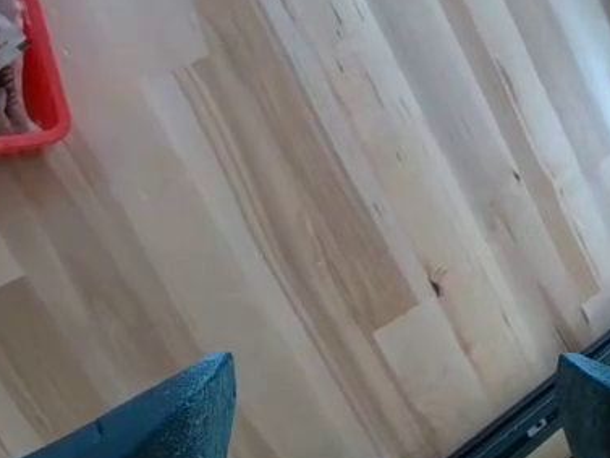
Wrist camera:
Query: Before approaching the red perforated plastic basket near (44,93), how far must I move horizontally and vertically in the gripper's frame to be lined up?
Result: Move 14.5 cm left and 5.3 cm up.
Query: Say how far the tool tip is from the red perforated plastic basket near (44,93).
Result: 21.1 cm, roughly.
